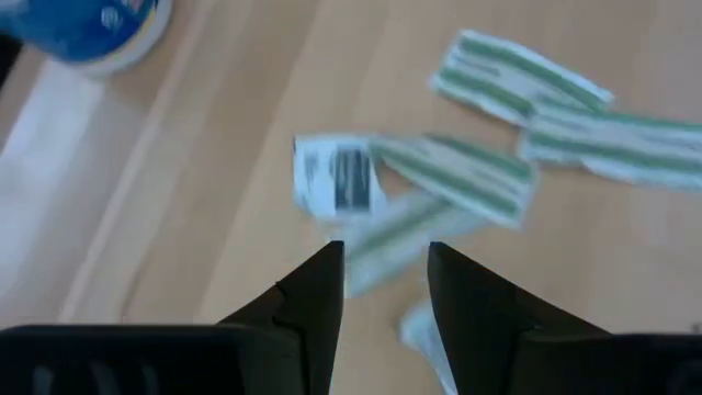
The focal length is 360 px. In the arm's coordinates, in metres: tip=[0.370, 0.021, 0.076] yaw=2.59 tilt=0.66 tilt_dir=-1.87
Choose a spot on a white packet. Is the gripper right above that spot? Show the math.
White packet: pixel (337, 175)
Where the gripper would land: (404, 279)
Error right in the picture ≈ -0.035 m
Error up in the picture ≈ 0.059 m
Picture right, in the arm's axes = (cos(yaw), sin(yaw)) = (cos(2.59), sin(2.59)) = (-0.852, 0.524)
Picture up, in the arm's axes = (-sin(yaw), cos(yaw)) = (-0.524, -0.852)
Move = error right * picture right + error up * picture up = -0.035 * (-0.852, 0.524) + 0.059 * (-0.524, -0.852) = (-0.001, -0.069) m
New position = tip + move = (0.370, 0.021) + (-0.001, -0.069) = (0.369, -0.048) m
Distance to move = sqrt((-0.001)^2 + (-0.069)^2) = 0.069 m
Lined up (within 0.02 m)? 0.069 >= 0.02, so no
